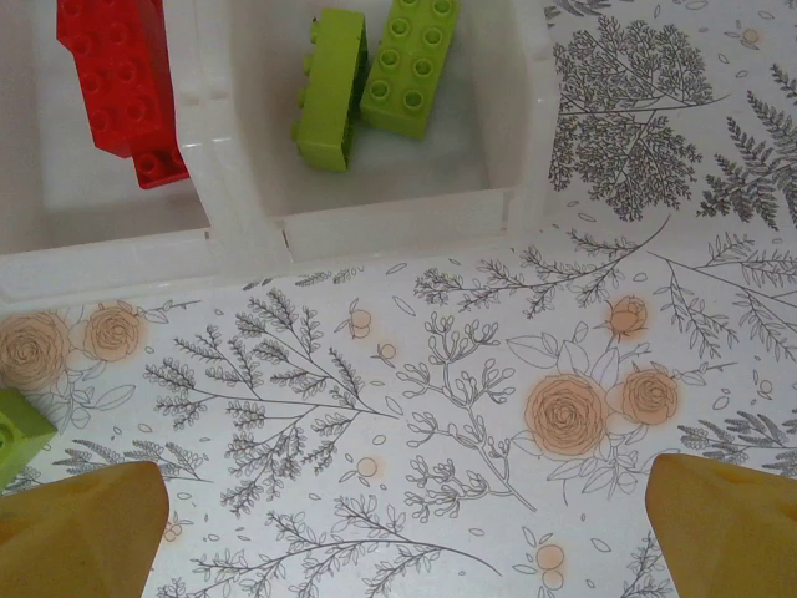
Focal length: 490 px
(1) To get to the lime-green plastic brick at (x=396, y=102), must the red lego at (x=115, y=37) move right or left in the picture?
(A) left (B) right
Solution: B
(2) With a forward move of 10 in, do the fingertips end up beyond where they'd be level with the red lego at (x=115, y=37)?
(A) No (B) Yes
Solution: B
